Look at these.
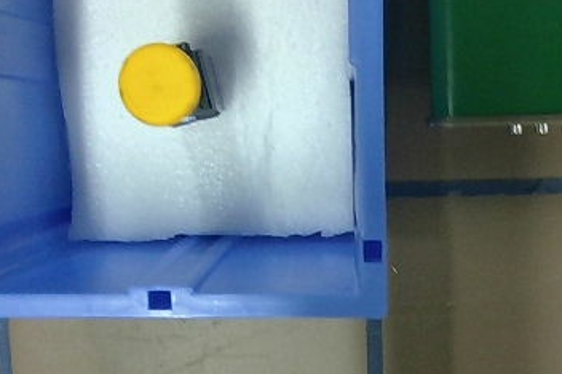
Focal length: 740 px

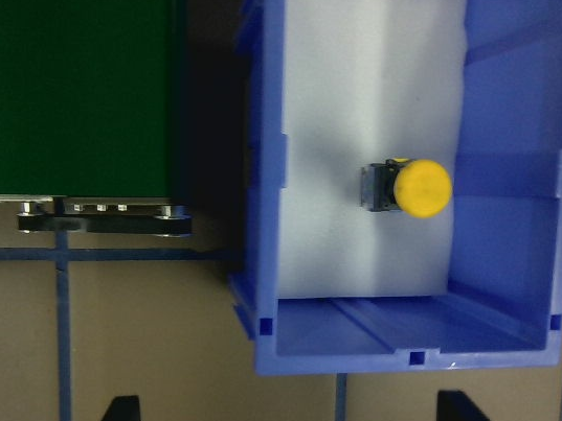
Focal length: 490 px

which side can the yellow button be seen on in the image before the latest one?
left
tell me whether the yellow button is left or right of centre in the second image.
right
